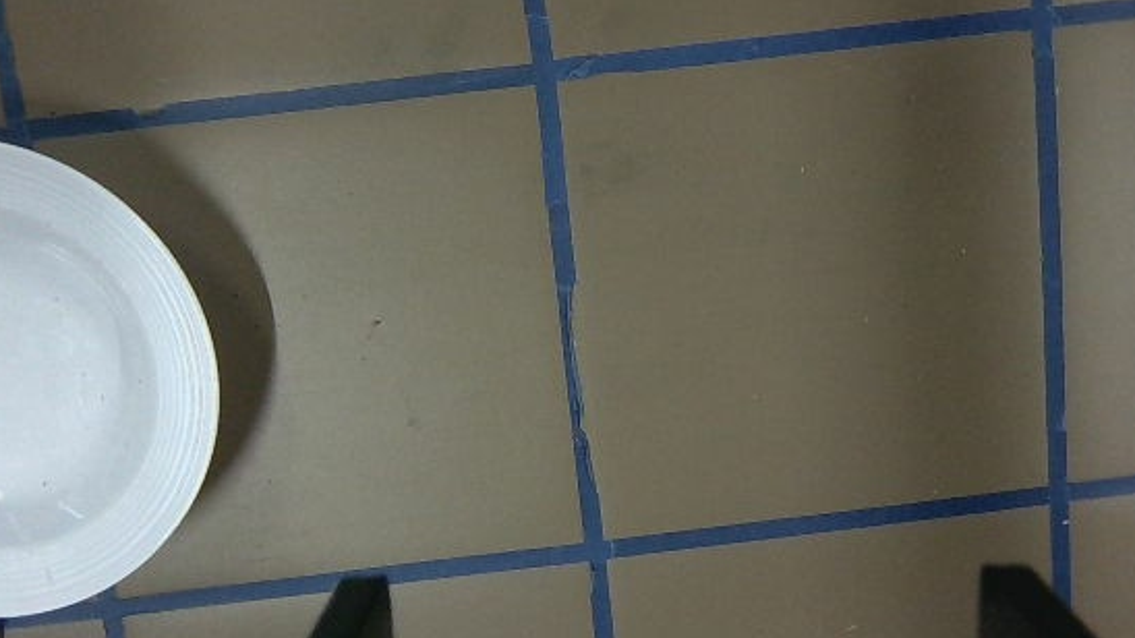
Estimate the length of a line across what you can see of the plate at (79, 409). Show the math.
Real size ~ 19.8 cm
Edge pixels: (79, 175), (79, 599)
Size in the image = 599 - 175 = 424 px
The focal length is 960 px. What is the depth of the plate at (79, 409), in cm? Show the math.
Distance = focal length * real size / size in the image = 960 * 19.8 / 424 = 44.8 cm
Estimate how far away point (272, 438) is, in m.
0.472
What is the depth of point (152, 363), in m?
0.441
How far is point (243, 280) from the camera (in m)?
0.461
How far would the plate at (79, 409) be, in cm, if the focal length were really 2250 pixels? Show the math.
Distance = focal length * real size / size in the image = 2250 * 19.8 / 424 = 105.1 cm
